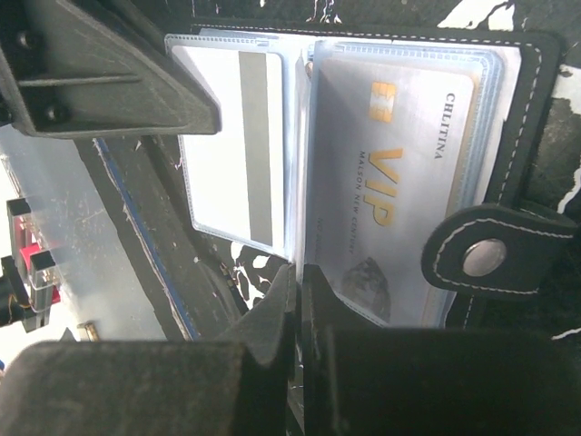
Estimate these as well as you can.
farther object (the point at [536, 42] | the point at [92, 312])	The point at [92, 312]
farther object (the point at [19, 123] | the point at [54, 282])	The point at [54, 282]
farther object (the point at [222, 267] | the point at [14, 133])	The point at [14, 133]
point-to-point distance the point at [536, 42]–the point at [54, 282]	32.6 inches
